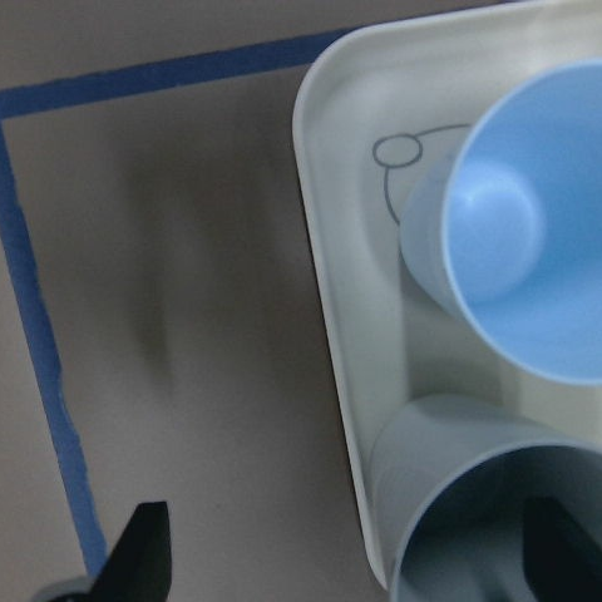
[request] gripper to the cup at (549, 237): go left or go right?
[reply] Right for the cup at (549, 237).
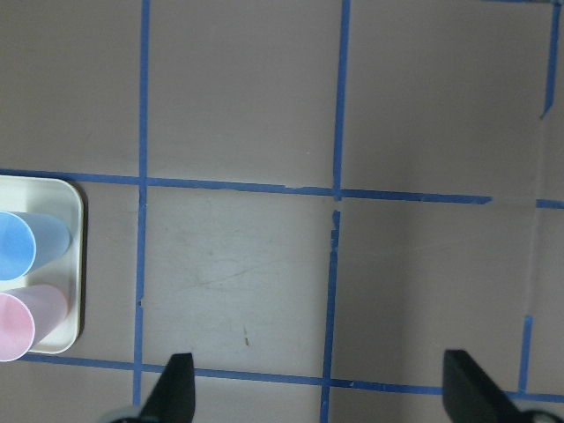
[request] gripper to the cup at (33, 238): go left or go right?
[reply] Left for the cup at (33, 238).
